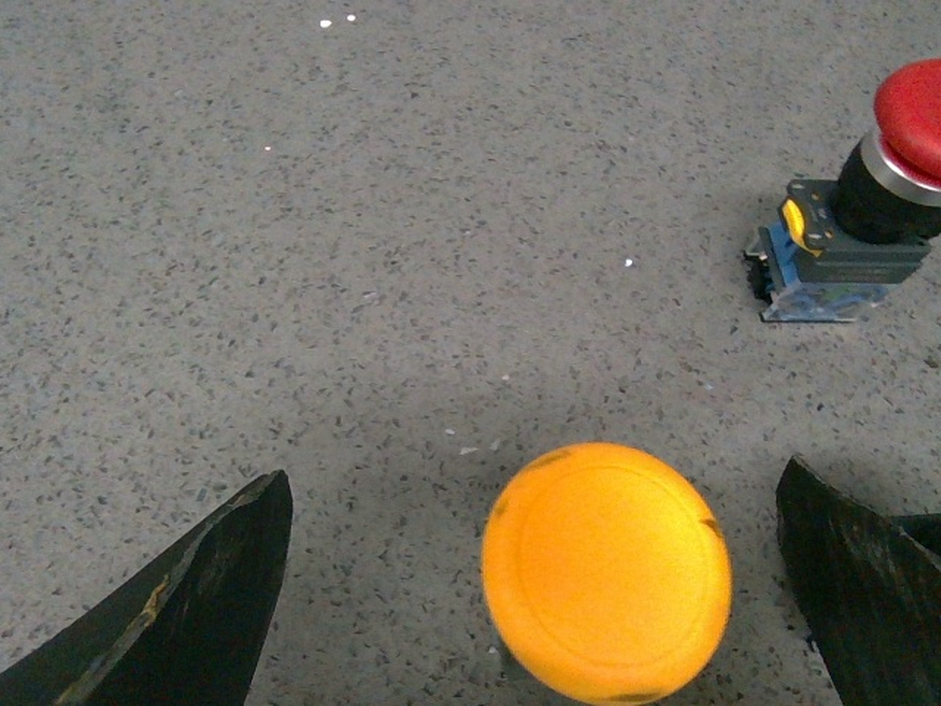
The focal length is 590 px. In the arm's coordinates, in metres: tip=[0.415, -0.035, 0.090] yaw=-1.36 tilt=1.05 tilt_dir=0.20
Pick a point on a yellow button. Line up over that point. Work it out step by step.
Yellow button: pixel (606, 571)
Where the gripper would land: (529, 468)
Offset right in the image ≈ 0.009 m
Offset up in the image ≈ -0.019 m
Image right, in the arm's axes = (cos(yaw), sin(yaw)) = (cos(-1.36), sin(-1.36)) = (0.209, -0.978)
Image up, in the arm's axes = (-sin(yaw), cos(yaw)) = (0.978, 0.209)
Move = offset right * image right + offset up * image up = 0.009 * (0.209, -0.978) + (-0.019) * (0.978, 0.209) = (-0.017, -0.013) m
Goal = tip + move = (0.415, -0.035) + (-0.017, -0.013) = (0.398, -0.048) m
Distance to move = sqrt((-0.017)^2 + (-0.013)^2) = 0.021 m
Lined up to begin with (within 0.02 m)? 0.021 >= 0.02, so no
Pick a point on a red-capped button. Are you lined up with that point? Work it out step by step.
Red-capped button: pixel (897, 133)
Where the gripper would land: (529, 468)
Offset right in the image ≈ 0.088 m
Offset up in the image ≈ 0.080 m
Image right, in the arm's axes = (cos(yaw), sin(yaw)) = (cos(-1.36), sin(-1.36)) = (0.209, -0.978)
Image up, in the arm's axes = (-sin(yaw), cos(yaw)) = (0.978, 0.209)
Move = offset right * image right + offset up * image up = 0.088 * (0.209, -0.978) + 0.080 * (0.978, 0.209) = (0.097, -0.069) m
Goal = tip + move = (0.415, -0.035) + (0.097, -0.069) = (0.512, -0.104) m
Distance to move = sqrt(0.097^2 + (-0.069)^2) = 0.119 m
Lined up (within 0.02 m)? 0.119 >= 0.02, so no
